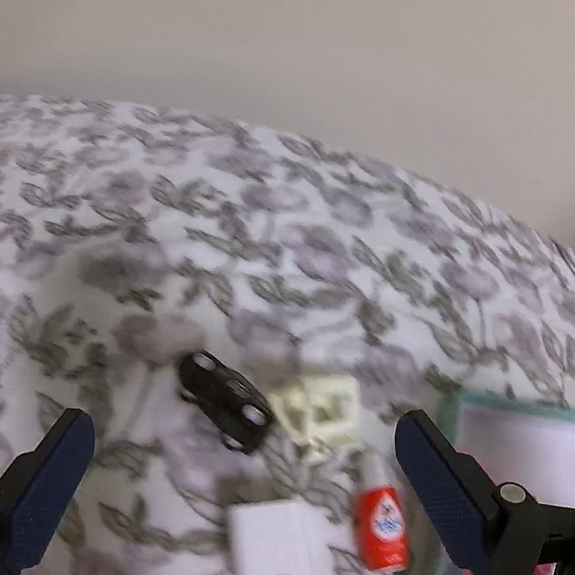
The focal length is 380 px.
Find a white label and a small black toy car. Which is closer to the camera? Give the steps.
White label: pixel (379, 530), depth: about 17.9 cm
Small black toy car: pixel (224, 401), depth: about 21.4 cm
Comparison: 17.9 < 21.4
Closer: white label
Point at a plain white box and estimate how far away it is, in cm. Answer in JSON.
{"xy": [272, 539], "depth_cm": 16.9}
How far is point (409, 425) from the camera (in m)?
0.101
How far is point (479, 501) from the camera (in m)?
0.063
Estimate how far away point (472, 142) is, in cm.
37.8
